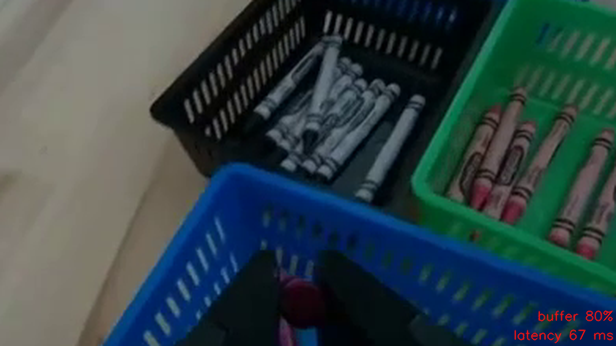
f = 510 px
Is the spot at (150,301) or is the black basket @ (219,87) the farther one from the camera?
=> the black basket @ (219,87)
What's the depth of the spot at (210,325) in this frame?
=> 6.9 centimetres
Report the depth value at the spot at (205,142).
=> 20.9 centimetres
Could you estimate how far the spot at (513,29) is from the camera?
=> 27.3 centimetres
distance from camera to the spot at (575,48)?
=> 27.7 centimetres
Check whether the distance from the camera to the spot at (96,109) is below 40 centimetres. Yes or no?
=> yes
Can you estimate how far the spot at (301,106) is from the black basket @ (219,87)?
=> 5.0 centimetres
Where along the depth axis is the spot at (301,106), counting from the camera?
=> 28.1 centimetres
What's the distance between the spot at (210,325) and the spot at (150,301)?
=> 10.3 centimetres
